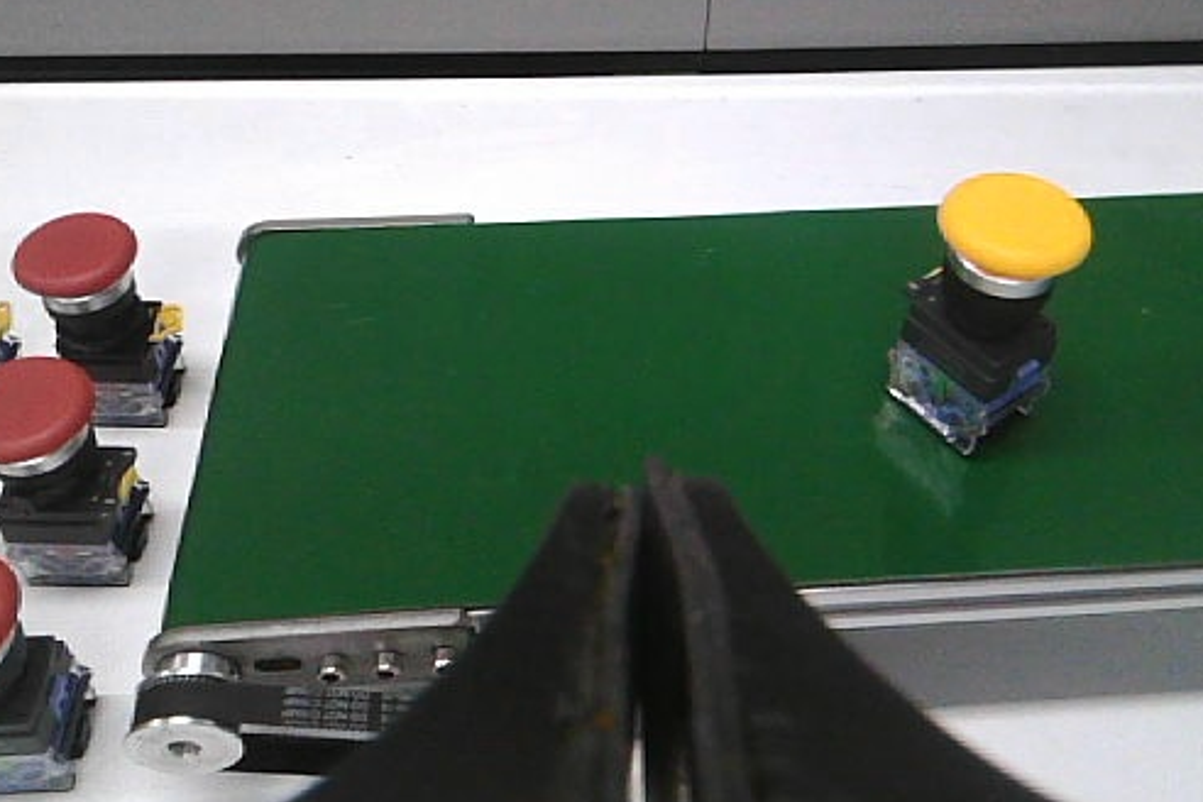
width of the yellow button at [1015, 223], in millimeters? I'd put it at 37 millimeters.
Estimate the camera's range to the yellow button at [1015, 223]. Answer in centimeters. That's 30.7 centimeters.
